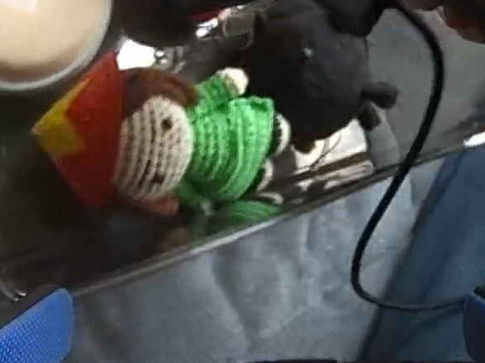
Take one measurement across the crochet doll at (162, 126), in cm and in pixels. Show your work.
Physical size ≈ 6.9 cm
Edges: (152, 211), (169, 72)
Size in the image = √((169 − 152)² + (211 − 72)²) = 140 px
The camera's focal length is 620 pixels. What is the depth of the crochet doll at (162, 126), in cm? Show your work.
Distance = focal length × physical size ÷ size in the image = 620 × 6.9 ÷ 140 = 30.6 cm
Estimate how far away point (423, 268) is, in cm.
37.5
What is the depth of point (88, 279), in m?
0.312
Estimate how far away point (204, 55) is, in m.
0.344
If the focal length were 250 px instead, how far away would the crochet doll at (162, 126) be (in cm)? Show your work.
Distance = focal length × physical size ÷ size in the image = 250 × 6.9 ÷ 140 = 12.3 cm
